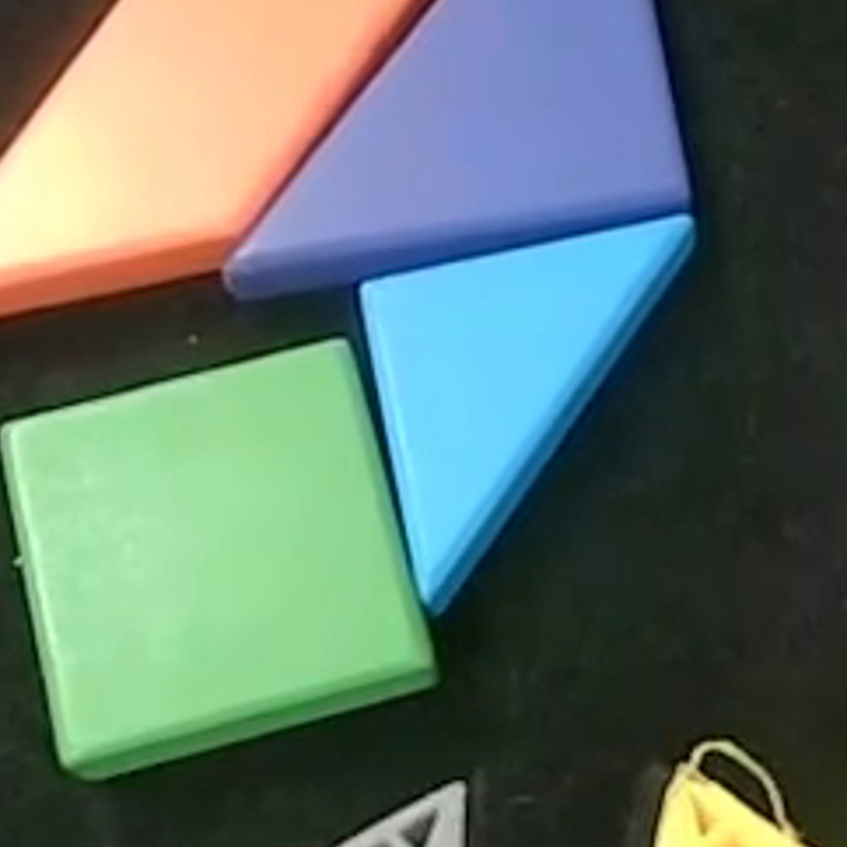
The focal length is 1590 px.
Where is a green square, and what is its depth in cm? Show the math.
Position in the image: (208, 523)
Edges: (34, 605), (393, 511)
Span in pixels = √((393 - 34)² + (605 - 511)²) = 371 px
True span ≈ 3.3 cm
Depth = focal length × true span / span in pixels = 1590 × 3.3 / 371 = 14.1 cm
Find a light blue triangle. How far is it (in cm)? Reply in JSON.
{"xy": [488, 348], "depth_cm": 15.1}
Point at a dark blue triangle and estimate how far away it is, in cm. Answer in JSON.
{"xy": [519, 124], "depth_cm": 15.6}
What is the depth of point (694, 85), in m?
0.168
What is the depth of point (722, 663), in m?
0.154
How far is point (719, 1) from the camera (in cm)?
17.0
